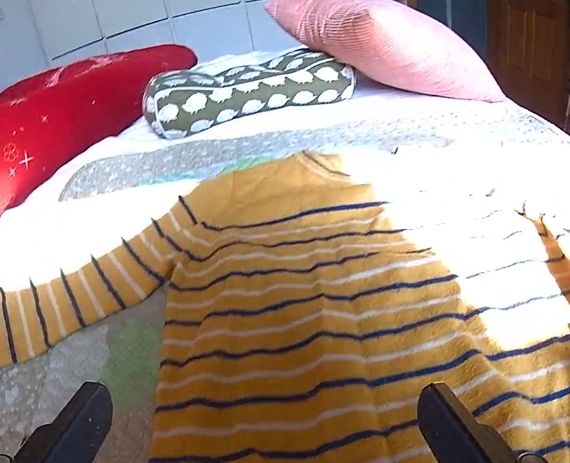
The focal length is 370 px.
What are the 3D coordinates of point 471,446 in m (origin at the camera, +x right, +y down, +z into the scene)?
(0.046, 0.049, 0.069)

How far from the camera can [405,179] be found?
0.380 meters

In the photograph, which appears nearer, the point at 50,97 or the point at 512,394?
the point at 512,394

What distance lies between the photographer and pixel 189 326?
0.276 m

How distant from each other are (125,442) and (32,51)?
232.0 cm

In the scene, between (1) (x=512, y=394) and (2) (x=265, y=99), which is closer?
(1) (x=512, y=394)

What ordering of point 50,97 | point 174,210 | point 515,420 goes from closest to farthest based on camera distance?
point 515,420
point 174,210
point 50,97

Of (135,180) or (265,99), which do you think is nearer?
(135,180)

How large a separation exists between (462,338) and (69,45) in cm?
242.5

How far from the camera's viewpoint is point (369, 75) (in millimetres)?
663

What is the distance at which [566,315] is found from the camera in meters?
0.224

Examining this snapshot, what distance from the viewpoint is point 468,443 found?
0.229 ft

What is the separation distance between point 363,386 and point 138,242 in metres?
0.270

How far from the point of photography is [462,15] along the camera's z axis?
247.6 cm

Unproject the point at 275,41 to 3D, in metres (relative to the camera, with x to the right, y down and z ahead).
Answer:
(-0.039, -1.081, 1.900)

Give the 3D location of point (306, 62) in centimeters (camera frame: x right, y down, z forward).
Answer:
(4.5, -32.9, 66.3)

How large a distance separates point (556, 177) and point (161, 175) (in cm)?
54.9

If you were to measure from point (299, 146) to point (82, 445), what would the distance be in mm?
478

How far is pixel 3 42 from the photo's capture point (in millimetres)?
1351

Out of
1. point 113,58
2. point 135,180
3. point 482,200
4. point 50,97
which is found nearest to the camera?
point 482,200

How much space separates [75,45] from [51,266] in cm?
209.4

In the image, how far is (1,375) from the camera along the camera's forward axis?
248mm

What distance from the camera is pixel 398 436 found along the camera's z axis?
17.6cm
